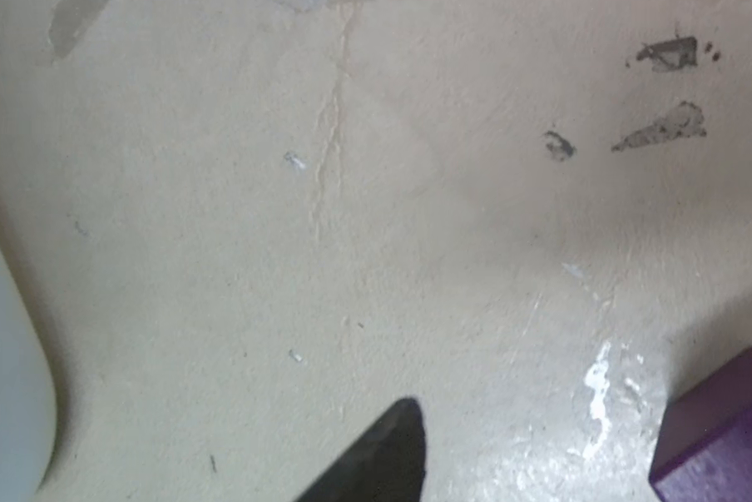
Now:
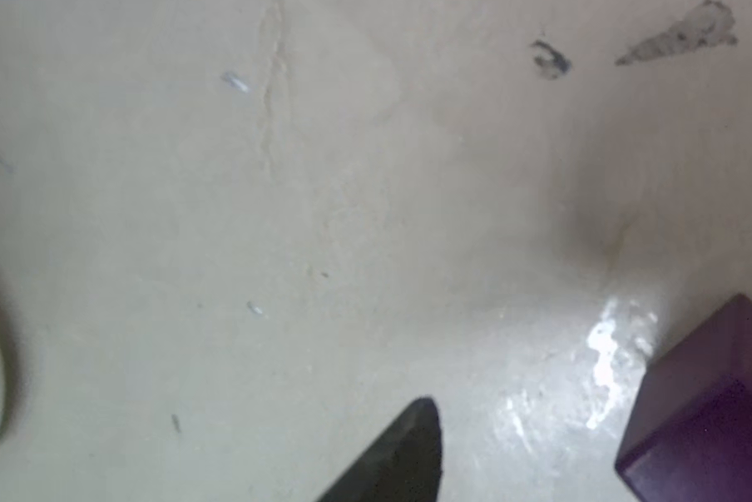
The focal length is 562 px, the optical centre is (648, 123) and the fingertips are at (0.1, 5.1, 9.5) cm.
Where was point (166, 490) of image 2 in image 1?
out of view
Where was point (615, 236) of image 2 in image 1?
[609, 290]
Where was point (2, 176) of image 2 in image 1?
[76, 240]
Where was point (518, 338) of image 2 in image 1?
[526, 378]
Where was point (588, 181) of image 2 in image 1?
[588, 244]
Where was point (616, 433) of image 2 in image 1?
[608, 461]
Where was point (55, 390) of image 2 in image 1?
[101, 434]
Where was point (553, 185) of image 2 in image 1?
[559, 247]
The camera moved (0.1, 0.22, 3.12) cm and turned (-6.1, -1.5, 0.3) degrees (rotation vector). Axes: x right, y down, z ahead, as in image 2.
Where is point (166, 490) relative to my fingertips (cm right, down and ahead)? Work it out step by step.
In image 1: out of view, so can't triangulate
Depth: about 15.6 cm
Right of the camera: about -13.4 cm
Down from the camera: about 9.5 cm
Offset = (right, down, depth) - fingertips = (-13.4, 9.5, 15.6) - (0.1, 5.1, 9.5) = (-13.5, 4.4, 6.1) cm
Between the fingers? no
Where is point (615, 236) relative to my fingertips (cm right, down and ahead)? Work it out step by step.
In image 1: (609, 290)
Lens distortion: small
Corrected for the turn = (609, 290) rotated by (6.1, 1.5, -0.3) degrees = (625, 227)
Disparity in x = 625 - 615 = 10 px
Pixels from centre = 625 - 648 = -23 px
Depth = (focal length * move right - pixels from centre * move ahead) / disparity = (562 * 0.1 - (-23) * 3.12) / 10 = (56.2 - (-71.76)) / 10 = 127.96 / 10 = 12.8 cm
Right of the camera: about -0.7 cm
Down from the camera: about 2.4 cm
Offset = (right, down, depth) - fingertips = (-0.7, 2.4, 12.8) - (0.1, 5.1, 9.5) = (-0.8, -2.7, 3.3) cm
Between the fingers? no
